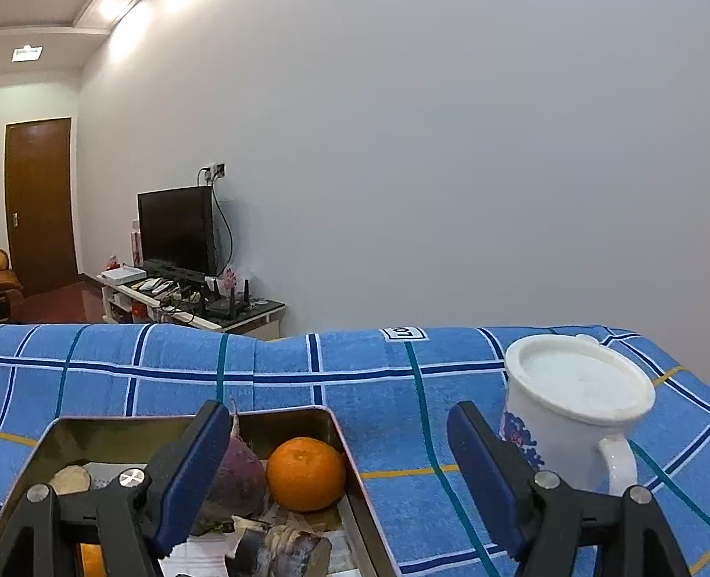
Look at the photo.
Do you have the shallow pink metal tin in sight? Answer yes or no. Answer: Yes.
camera to the round orange near (304, 473) distance pls
[centimetres]
If it isn't there, say "skip". Answer: 17.8 centimeters.
camera to point (77, 70) distance pls
[centimetres] Answer: 276.9 centimeters.
